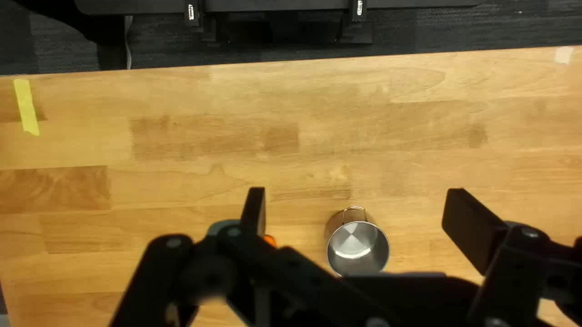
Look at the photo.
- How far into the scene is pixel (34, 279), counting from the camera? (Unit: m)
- Roughly 0.590 meters
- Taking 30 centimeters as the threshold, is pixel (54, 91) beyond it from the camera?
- Yep
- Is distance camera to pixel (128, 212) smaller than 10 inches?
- Nope
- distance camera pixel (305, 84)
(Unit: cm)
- Roughly 50.8 centimeters
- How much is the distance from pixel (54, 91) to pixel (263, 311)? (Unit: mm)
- Roughly 577 millimeters
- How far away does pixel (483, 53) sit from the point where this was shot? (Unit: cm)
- Roughly 49.2 centimeters
